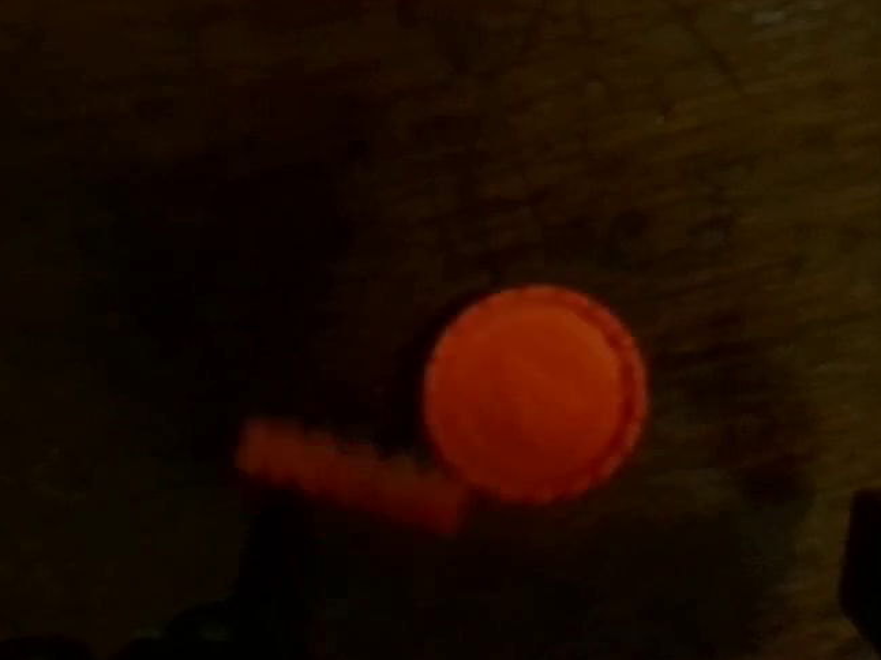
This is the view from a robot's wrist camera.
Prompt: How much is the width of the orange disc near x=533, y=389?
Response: 1.3 inches.

